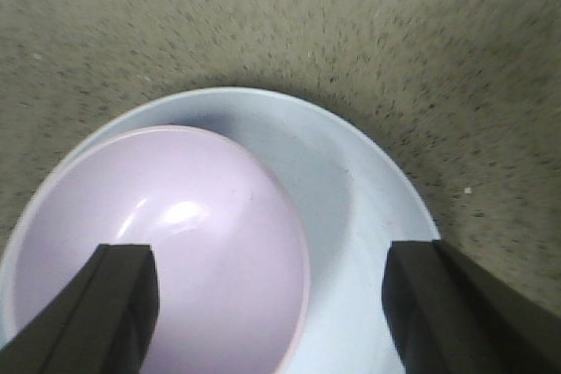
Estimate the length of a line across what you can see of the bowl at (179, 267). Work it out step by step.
True size ≈ 13.3 cm
Edge pixels: (38, 190), (298, 333)
Size in the image = √((298 - 38)² + (333 - 190)²) = 297 px
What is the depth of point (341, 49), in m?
0.291
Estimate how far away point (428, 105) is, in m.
0.272
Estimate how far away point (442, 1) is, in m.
0.291
